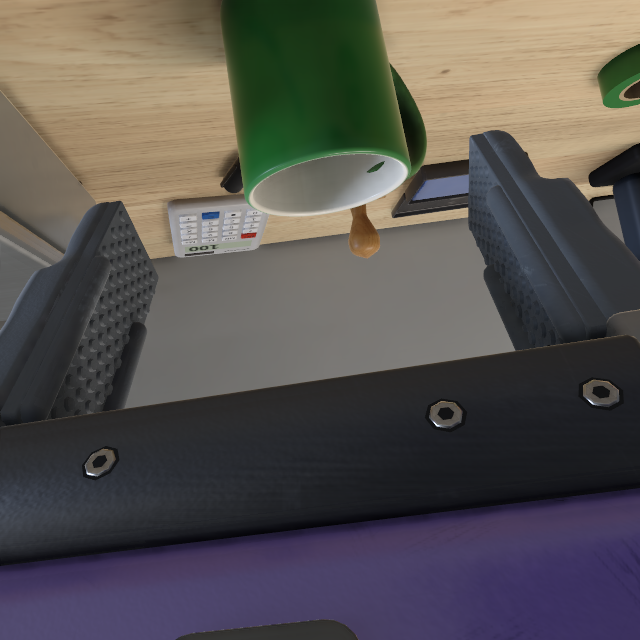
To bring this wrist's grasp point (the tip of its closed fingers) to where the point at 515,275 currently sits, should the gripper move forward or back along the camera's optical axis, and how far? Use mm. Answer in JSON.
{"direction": "back", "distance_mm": 37}

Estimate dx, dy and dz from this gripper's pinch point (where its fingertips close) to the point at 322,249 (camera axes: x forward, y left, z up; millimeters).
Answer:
(565, -9, 65)

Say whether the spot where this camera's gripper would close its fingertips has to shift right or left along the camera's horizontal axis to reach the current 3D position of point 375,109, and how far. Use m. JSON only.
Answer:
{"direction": "right", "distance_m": 0.029}

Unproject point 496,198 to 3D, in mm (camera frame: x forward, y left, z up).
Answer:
(114, -38, 26)

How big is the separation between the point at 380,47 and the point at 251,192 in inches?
3.40

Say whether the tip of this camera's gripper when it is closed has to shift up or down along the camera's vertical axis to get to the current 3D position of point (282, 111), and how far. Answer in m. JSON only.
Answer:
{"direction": "up", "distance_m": 0.055}

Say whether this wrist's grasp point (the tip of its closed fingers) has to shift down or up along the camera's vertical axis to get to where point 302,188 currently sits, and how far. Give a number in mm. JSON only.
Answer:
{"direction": "up", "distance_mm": 41}

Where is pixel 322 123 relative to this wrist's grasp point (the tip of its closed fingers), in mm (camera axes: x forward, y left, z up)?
(61, -7, 48)

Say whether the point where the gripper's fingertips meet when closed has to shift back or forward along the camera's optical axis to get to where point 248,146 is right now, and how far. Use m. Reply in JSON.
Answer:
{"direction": "forward", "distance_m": 0.079}

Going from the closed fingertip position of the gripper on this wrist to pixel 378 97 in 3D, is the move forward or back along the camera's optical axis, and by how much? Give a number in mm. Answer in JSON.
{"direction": "forward", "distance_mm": 72}

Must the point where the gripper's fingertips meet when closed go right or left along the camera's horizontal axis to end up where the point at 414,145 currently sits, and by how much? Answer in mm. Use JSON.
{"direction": "right", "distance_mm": 58}

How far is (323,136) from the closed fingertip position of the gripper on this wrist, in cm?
7.4

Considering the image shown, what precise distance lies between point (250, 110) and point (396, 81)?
10.2cm

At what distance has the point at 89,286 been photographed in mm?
117

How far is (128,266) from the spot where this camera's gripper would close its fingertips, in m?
0.050

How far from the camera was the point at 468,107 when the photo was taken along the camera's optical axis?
40.3 centimetres

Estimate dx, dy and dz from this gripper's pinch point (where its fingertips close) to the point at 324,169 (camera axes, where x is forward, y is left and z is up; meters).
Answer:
(0.137, -0.008, 0.052)

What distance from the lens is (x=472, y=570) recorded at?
48 mm

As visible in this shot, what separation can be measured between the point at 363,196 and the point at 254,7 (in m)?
0.102

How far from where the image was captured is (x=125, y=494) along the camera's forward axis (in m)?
0.062
